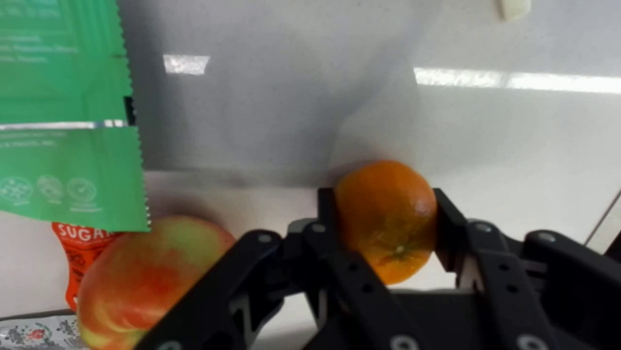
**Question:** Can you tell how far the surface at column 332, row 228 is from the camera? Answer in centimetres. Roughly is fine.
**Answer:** Depth: 13 cm.

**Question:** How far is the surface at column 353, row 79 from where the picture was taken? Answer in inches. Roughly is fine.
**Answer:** 6 in or so.

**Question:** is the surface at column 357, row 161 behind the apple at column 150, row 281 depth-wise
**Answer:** Yes

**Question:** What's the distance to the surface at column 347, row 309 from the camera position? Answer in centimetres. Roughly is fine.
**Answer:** It's roughly 8 cm from the lens.

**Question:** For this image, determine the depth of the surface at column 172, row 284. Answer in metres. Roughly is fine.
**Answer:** It's roughly 0.13 m from the lens.

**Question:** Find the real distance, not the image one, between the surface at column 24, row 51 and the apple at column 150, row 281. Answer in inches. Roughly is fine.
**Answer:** Roughly 3 in in a straight line.

